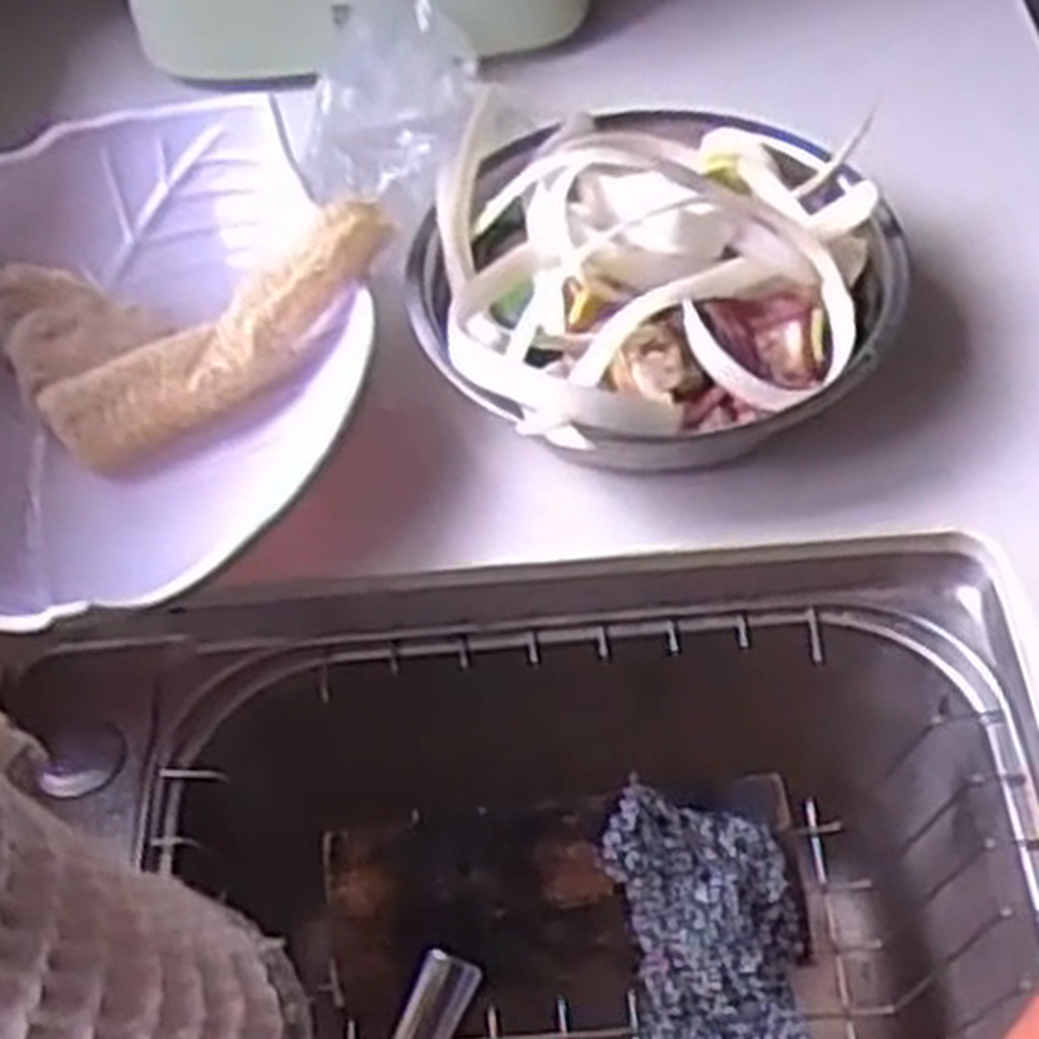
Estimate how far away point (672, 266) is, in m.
0.599
